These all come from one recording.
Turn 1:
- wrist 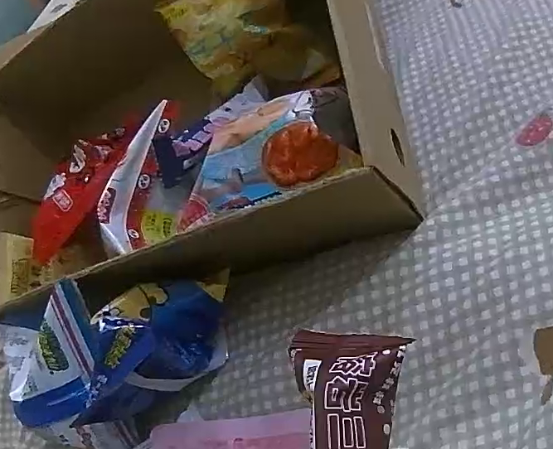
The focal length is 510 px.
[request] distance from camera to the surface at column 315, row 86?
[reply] I'd say 30.8 centimeters.
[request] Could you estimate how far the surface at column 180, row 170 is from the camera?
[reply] Around 27.6 centimeters.
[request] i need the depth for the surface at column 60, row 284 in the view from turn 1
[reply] Looks like 23.8 centimeters.
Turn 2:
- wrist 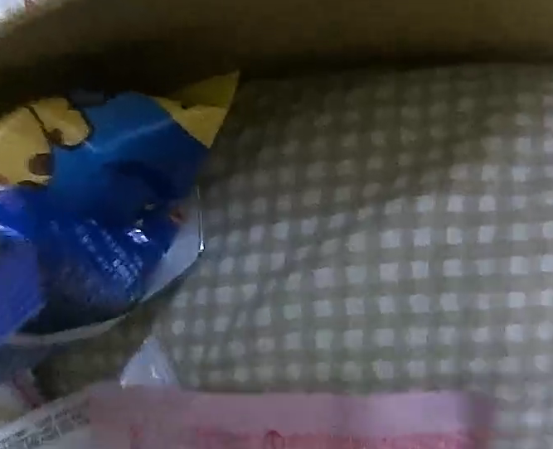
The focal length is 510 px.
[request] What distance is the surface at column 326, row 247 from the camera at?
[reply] I'd say 10.3 centimeters.
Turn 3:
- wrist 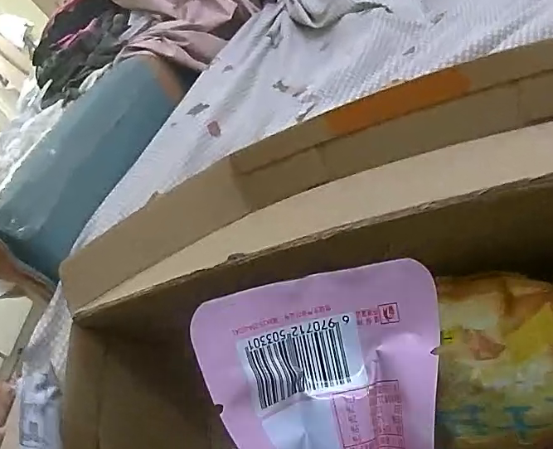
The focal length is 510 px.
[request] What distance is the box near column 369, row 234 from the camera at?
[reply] The box near column 369, row 234 sits about 15.0 centimeters away.
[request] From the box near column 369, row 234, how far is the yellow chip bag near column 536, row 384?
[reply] My estimate is 6.6 centimeters.
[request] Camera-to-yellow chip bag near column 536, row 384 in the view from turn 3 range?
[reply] That's 12.6 centimeters.
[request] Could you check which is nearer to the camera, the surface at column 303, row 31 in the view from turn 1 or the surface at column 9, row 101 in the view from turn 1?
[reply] The surface at column 303, row 31 in the view from turn 1 is nearer.
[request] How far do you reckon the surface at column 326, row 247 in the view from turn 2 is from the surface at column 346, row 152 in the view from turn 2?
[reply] Approximately 2.1 centimeters.
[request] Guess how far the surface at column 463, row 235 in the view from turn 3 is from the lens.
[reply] The camera is 14.1 centimeters from the surface at column 463, row 235 in the view from turn 3.
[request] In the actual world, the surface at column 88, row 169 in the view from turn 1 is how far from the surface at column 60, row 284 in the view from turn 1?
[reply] It's about 10.0 centimeters.
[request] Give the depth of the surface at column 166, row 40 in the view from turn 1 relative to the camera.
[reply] About 34.5 centimeters from the camera.
